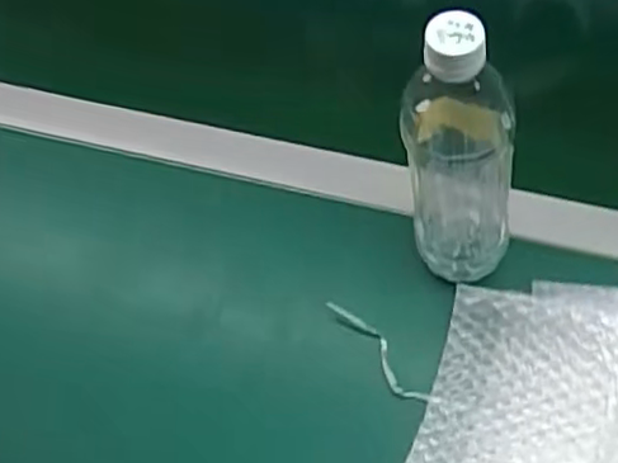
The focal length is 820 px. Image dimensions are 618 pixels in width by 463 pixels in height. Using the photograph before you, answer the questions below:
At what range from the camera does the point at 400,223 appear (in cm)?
60.4

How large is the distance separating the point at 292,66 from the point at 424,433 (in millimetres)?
835

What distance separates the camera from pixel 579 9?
2.793ft

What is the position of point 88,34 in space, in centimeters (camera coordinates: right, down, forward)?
(-32.2, -29.3, 130.4)

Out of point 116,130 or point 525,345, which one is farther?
point 116,130

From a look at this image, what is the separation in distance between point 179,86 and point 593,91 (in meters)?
0.696

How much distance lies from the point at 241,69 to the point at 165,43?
0.372ft

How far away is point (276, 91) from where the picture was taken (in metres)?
1.326

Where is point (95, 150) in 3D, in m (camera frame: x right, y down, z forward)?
(-0.169, -0.065, 0.704)

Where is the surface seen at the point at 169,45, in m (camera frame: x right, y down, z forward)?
(-0.199, -0.274, 1.262)

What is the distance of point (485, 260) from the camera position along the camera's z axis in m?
0.553

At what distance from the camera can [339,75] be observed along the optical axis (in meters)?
1.286

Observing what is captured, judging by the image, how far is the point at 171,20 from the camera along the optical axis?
1.195 m

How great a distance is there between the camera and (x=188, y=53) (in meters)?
1.275

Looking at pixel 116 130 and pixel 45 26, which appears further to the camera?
pixel 45 26

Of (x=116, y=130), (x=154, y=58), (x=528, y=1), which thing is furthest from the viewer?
(x=154, y=58)

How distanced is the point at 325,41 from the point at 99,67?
1.312 ft

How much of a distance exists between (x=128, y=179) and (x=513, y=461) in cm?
39.4

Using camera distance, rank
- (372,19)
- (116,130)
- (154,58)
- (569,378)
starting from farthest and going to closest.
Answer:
(154,58)
(372,19)
(116,130)
(569,378)

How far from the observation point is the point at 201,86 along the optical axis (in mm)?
1352

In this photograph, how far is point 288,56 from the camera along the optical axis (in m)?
1.229

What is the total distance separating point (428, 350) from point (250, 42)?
728 mm
